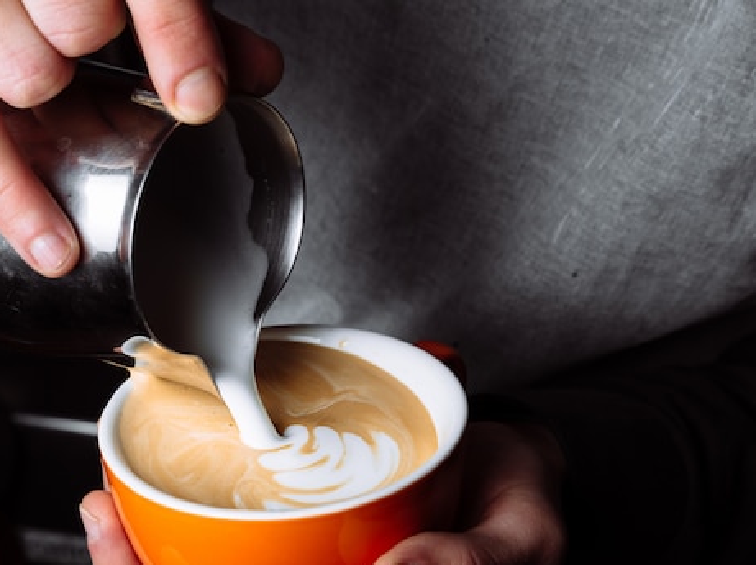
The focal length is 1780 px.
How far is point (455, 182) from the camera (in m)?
0.592
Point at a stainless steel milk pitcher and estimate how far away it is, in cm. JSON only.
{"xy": [110, 208], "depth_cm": 44.4}
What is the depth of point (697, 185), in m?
0.564
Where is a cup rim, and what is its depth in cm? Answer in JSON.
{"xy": [340, 344], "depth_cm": 53.5}
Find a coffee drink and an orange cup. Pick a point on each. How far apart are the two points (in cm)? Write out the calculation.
Coffee drink: at (305, 413), depth ≈ 53.0 cm
Orange cup: at (292, 549), depth ≈ 45.6 cm
Difference in the image plane ≈ 3.2 cm
Depth difference = 53.0 − 45.6 = 7.4 cm
Distance = √(difference in the image plane² + depth difference²) = √(3.2² + 7.4²) = 8.1 cm
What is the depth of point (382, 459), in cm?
50.8
